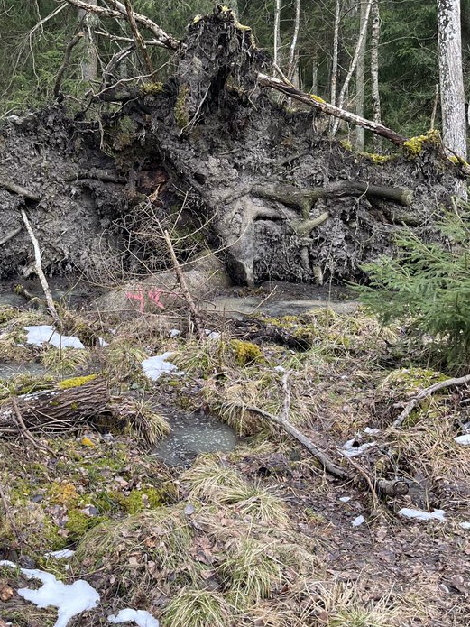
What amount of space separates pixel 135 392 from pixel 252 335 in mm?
2049

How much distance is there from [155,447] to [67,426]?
78cm

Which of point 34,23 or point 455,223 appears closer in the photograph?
point 455,223

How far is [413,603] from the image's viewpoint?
349 cm

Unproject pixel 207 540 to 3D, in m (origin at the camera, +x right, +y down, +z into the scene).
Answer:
(-0.18, 1.35, 3.93)

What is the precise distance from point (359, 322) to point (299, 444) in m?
3.35

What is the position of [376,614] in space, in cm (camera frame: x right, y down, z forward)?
(68, 147, 334)

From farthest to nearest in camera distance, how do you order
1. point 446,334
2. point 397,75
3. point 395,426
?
point 397,75
point 446,334
point 395,426

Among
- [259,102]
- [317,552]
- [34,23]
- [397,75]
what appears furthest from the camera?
[397,75]

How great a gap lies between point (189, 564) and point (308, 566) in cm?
66

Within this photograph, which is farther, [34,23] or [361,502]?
[34,23]

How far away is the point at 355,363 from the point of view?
7097mm

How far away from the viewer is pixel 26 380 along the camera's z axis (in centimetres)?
560

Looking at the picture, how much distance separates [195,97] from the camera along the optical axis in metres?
9.91

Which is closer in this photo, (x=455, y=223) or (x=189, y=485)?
(x=189, y=485)

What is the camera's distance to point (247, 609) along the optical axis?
3.40 meters

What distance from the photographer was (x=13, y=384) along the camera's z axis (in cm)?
496

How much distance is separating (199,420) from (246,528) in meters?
2.10

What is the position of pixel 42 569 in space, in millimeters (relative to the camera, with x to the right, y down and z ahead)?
(-1122, 1486, 3741)

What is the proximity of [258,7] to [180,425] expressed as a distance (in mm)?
21453

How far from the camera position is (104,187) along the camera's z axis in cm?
1098

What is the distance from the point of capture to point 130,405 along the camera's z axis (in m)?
5.59

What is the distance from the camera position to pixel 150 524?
12.9 feet
